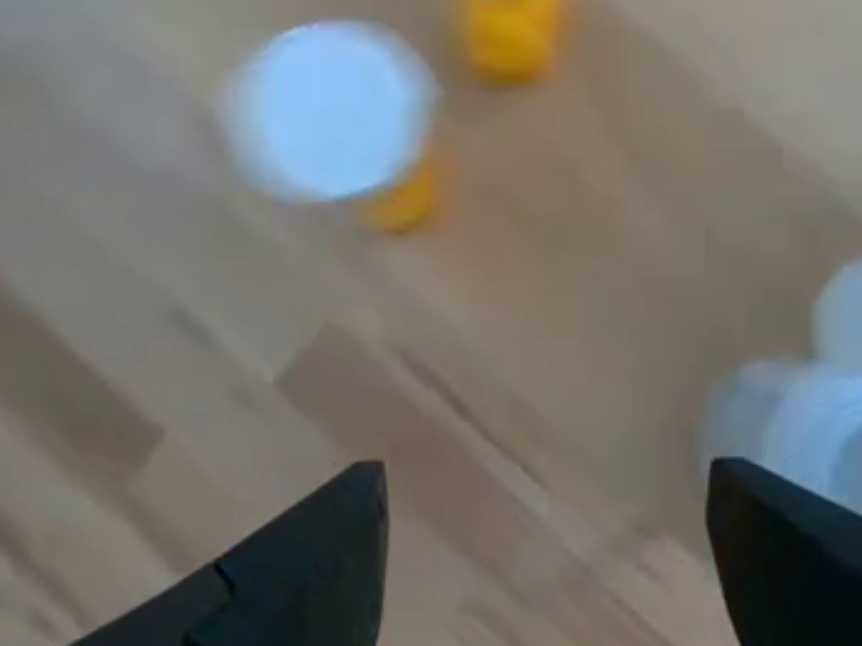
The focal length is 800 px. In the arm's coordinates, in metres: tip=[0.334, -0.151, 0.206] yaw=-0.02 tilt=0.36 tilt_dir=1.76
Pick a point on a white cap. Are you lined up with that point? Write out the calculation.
White cap: pixel (335, 87)
Spot straight below the gripper: (554, 436)
Error right in the picture ~ -0.033 m
Error up in the picture ~ 0.057 m
Picture right, in the arm's axes = (cos(yaw), sin(yaw)) = (cos(-0.02), sin(-0.02)) = (1.000, -0.020)
Picture up, in the arm's axes = (-sin(yaw), cos(yaw)) = (0.020, 1.000)
Move = error right * picture right + error up * picture up = -0.033 * (1.000, -0.020) + 0.057 * (0.020, 1.000) = (-0.032, 0.058) m
New position = tip + move = (0.334, -0.151) + (-0.032, 0.058) = (0.302, -0.093) m
Length of the move = sqrt((-0.032)**2 + 0.058**2) = 0.066 m
Lined up (within 0.02 m)? 0.066 >= 0.02, so no
